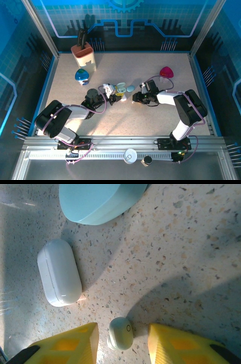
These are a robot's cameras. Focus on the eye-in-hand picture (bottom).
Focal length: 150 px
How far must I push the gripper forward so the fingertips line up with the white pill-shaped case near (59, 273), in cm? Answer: About 3.9 cm
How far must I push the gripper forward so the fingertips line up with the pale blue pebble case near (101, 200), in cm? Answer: About 1.6 cm
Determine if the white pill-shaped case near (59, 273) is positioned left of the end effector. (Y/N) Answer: Y
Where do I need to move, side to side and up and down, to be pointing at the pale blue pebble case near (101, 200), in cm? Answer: 1.1 cm to the left, 7.3 cm up
